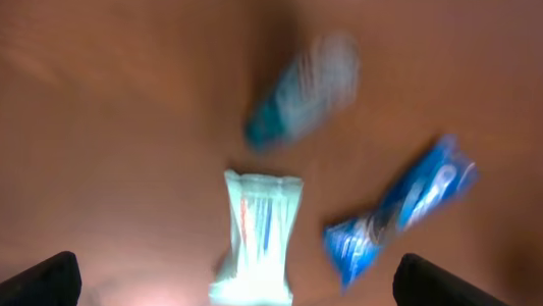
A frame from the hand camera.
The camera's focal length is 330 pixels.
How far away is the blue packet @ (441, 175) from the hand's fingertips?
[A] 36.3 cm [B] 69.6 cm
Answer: A
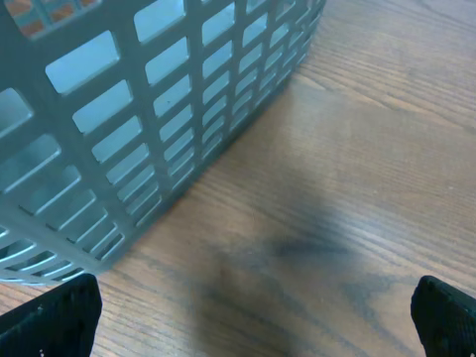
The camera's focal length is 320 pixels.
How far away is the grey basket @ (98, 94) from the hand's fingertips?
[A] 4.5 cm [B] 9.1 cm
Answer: B
